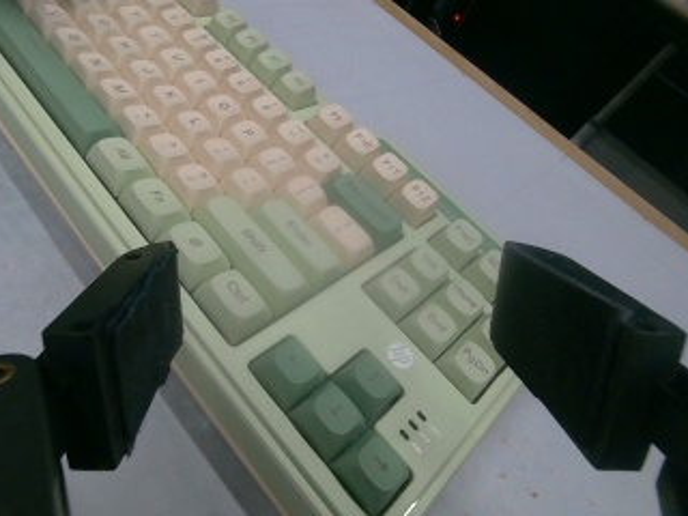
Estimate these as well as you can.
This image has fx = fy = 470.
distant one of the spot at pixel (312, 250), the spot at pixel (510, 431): spot at pixel (510, 431)
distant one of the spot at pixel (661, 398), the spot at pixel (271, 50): spot at pixel (271, 50)
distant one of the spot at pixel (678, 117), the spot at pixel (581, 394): spot at pixel (678, 117)
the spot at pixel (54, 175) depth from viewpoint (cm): 16.2
